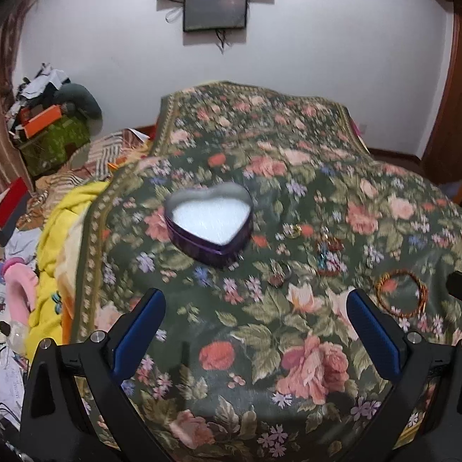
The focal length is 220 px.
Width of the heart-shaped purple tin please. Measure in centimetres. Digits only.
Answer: 9.0
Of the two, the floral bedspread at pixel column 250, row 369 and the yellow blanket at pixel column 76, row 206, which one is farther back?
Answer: yellow blanket
